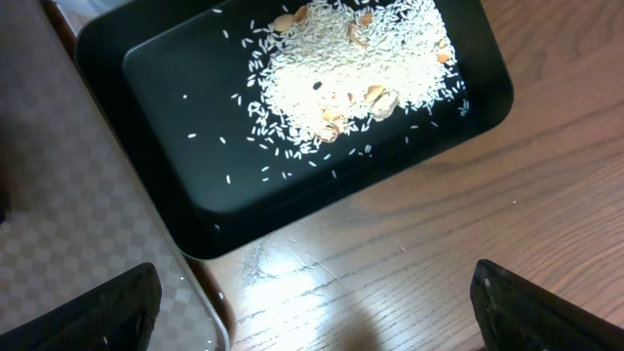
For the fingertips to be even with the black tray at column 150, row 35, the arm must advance 199 millimetres.
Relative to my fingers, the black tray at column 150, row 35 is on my left.
